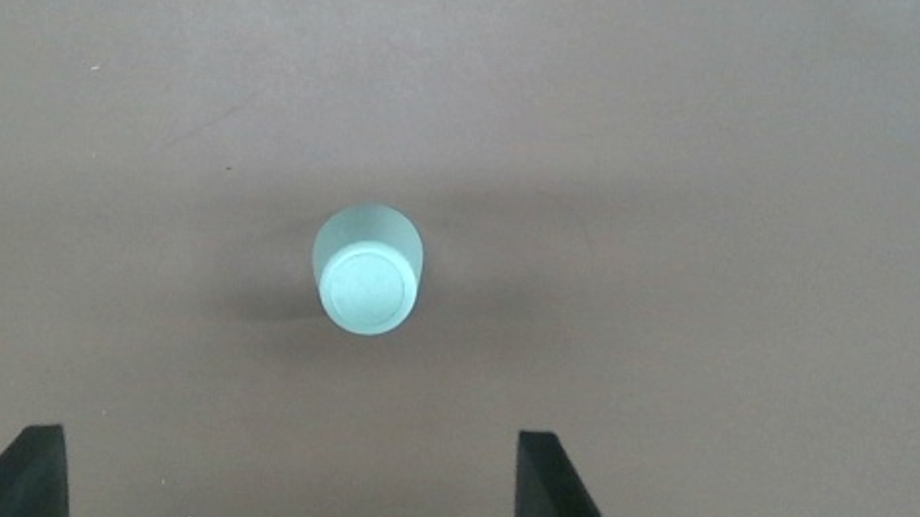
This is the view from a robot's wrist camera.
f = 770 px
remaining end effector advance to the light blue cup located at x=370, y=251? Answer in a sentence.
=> The light blue cup located at x=370, y=251 lies ahead of the gripper tips, along the gripper axis, by 10.7 in.
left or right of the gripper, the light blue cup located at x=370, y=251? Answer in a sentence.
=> The lateral correction needed for the light blue cup located at x=370, y=251 is to the right.
